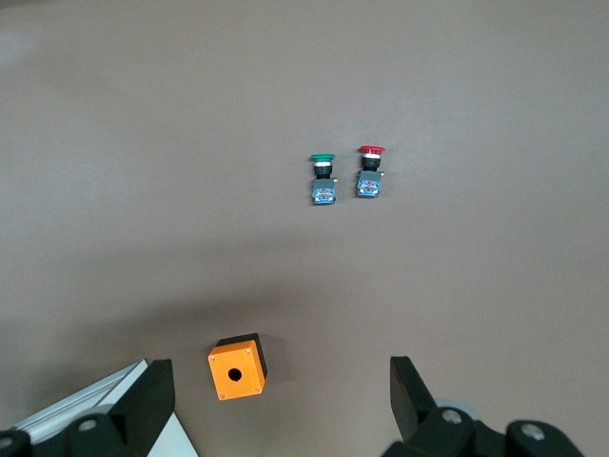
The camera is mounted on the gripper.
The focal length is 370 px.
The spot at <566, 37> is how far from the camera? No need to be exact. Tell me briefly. About 55 centimeters.
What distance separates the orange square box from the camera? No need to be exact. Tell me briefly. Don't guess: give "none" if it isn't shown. I'd say 58 centimeters.
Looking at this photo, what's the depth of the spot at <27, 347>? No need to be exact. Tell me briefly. I'd estimate 67 centimeters.
